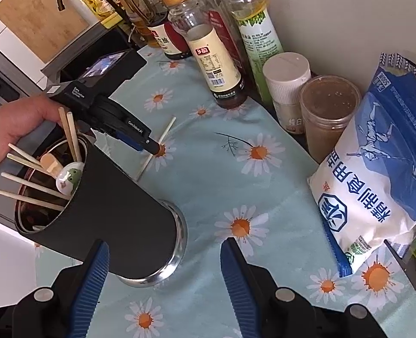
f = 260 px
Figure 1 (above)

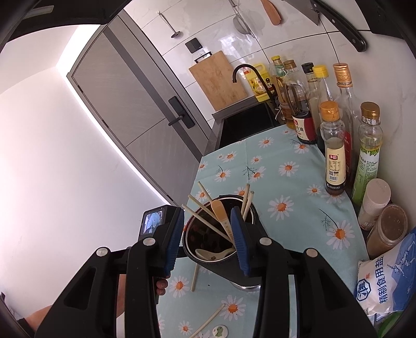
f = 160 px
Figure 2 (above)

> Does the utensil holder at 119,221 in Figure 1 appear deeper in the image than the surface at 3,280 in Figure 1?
Nope
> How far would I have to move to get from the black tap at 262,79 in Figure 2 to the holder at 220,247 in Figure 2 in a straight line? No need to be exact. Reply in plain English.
It's about 87 centimetres.
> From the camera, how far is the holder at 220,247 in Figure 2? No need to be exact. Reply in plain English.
It's about 24 centimetres away.
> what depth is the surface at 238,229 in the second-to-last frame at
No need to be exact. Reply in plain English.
Its depth is about 29 centimetres.
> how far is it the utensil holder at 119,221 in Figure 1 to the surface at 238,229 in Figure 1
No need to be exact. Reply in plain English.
13 centimetres or so.
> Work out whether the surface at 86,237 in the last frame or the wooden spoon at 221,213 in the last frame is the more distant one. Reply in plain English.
It would be the surface at 86,237 in the last frame.
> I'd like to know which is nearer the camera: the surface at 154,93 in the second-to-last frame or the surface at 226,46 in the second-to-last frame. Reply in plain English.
The surface at 226,46 in the second-to-last frame, by the look of it.
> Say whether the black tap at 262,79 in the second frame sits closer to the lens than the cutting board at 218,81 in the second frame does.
Yep
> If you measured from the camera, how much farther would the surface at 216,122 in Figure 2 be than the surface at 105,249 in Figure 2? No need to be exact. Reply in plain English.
Around 100 centimetres, I think.
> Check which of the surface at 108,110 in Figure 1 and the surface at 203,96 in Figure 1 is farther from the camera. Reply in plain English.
The surface at 203,96 in Figure 1 is the farther one.
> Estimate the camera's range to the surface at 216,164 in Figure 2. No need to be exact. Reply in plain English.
Somewhere near 64 centimetres.
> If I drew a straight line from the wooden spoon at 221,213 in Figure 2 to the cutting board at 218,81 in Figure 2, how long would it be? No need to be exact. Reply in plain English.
Close to 96 centimetres.
